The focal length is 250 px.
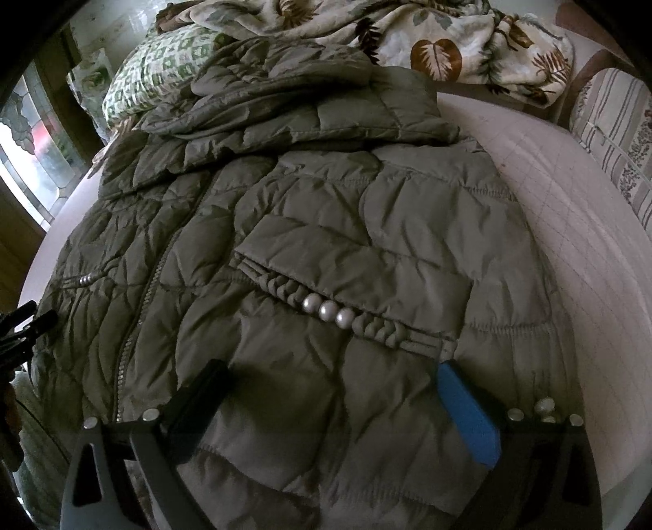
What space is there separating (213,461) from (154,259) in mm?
149

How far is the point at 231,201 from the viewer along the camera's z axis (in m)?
0.183

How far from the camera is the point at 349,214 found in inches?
6.57

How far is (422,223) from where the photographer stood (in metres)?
0.156

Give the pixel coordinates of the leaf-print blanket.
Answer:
(440, 49)

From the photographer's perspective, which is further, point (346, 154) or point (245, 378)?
point (346, 154)

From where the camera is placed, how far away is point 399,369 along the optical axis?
0.117 meters

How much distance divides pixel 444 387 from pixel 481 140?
0.329 m

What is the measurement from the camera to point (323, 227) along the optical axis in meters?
0.162

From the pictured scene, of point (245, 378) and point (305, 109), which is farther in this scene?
point (305, 109)

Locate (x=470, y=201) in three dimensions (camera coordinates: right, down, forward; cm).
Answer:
(10.2, -5.9, 15.7)

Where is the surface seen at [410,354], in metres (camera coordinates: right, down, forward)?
(0.041, 0.037, 0.122)

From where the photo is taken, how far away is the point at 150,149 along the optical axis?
21.0cm

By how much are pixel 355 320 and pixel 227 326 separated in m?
0.071

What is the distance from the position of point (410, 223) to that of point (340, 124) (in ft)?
0.378

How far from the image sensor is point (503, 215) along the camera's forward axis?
0.476 ft

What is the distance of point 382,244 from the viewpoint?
15.6 cm

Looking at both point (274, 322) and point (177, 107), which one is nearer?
point (274, 322)
